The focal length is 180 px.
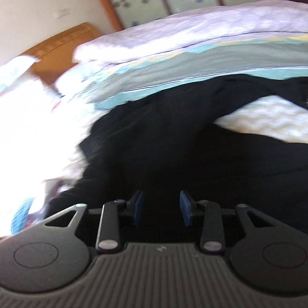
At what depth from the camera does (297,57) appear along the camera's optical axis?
0.301 meters

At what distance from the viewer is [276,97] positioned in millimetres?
255

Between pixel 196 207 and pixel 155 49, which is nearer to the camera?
pixel 196 207

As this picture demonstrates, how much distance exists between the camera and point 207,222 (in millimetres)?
71

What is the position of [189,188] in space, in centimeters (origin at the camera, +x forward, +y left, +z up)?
(21.0, -4.3, -4.2)

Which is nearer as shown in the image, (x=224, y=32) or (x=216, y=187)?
(x=216, y=187)

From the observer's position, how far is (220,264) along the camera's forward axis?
0.147 ft

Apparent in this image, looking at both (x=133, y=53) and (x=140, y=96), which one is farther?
(x=133, y=53)

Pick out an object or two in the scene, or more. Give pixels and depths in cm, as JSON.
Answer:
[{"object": "wooden headboard", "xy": [62, 52], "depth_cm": 112.5}, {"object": "lilac duvet", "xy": [211, 30], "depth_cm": 67.9}, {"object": "pants", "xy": [188, 146], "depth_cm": 25.5}]

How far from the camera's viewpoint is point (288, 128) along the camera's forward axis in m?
0.204

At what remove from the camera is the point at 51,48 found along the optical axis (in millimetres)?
1047

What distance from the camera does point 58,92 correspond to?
919mm

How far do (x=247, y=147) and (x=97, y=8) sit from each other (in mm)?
2278

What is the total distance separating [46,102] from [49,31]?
2.933 feet

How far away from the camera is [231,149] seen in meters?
0.225

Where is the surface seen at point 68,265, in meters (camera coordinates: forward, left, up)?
(0.044, 0.028, -0.036)

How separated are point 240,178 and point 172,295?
18.5 centimetres

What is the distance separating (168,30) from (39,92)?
2.492ft
